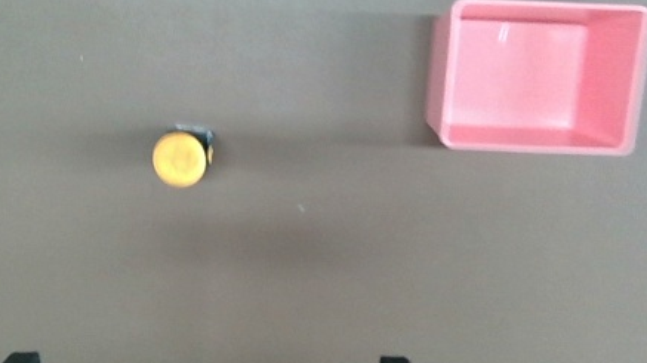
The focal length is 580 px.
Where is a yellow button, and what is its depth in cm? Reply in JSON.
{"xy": [179, 159], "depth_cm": 42.3}
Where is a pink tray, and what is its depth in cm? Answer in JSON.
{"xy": [532, 77], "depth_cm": 48.8}
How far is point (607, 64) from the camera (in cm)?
45.2
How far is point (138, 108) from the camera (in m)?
0.497
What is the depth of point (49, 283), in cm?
52.7
